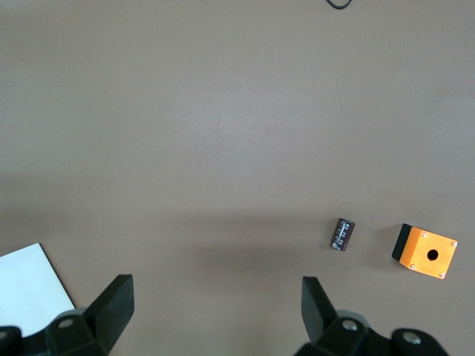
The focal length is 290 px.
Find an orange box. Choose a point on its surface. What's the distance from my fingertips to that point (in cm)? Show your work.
Where the fingertips would meet: at (220, 283), depth ≈ 16.4 cm
Orange box: at (421, 250), depth ≈ 53.7 cm
Forward = object depth − fingertip depth = 53.7 − 16.4 = 37.3 cm
Right of the fingertips ≈ 35.4 cm
Down from the fingertips ≈ 7.5 cm
Straight-line distance = √(forward² + right² + down²) = √(37.3² + 35.4² + 7.5²) = 52.0 cm
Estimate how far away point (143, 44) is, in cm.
57.3
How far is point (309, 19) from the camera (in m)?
0.564
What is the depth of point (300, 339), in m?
0.615
